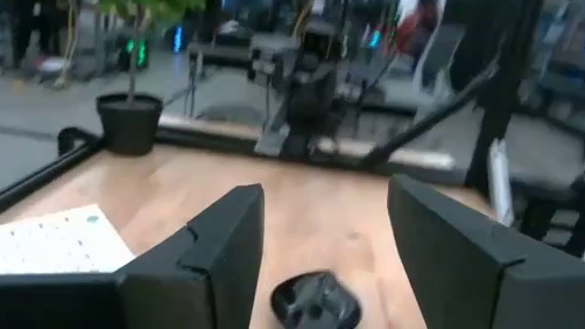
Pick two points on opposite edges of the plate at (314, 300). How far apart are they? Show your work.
Real size ≈ 8.8 cm
Opposite edges: (270, 299), (356, 299)
Apparent size = 356 − 270 = 86 px
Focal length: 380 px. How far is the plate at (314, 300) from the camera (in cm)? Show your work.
Distance = focal length × real size / apparent size = 380 × 8.8 / 86 = 38.9 cm
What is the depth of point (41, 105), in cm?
331.5
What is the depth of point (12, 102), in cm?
331.4
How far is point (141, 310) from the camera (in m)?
0.04
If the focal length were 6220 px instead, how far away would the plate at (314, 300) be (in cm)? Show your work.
Distance = focal length × real size / apparent size = 6220 × 8.8 / 86 = 636.5 cm
